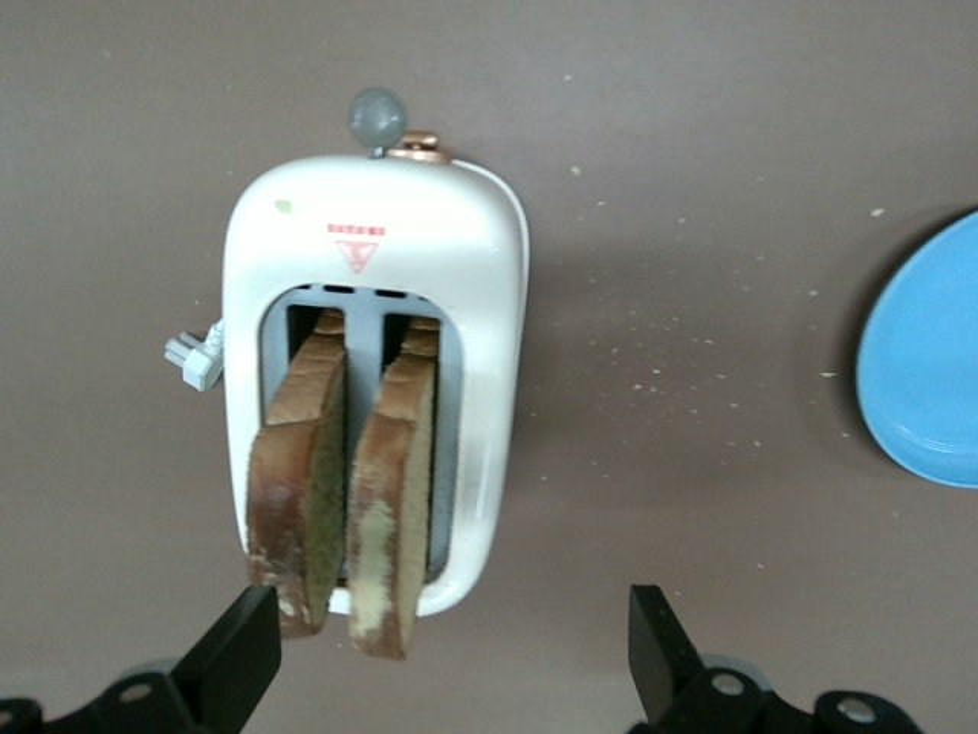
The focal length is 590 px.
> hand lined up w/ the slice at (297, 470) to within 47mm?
no
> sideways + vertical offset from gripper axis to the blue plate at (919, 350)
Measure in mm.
right: 300mm; up: 57mm
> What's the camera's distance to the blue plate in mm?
401mm
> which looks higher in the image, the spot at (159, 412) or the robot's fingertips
the spot at (159, 412)
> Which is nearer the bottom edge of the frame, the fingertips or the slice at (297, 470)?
the fingertips
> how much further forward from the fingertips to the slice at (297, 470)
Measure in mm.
38mm
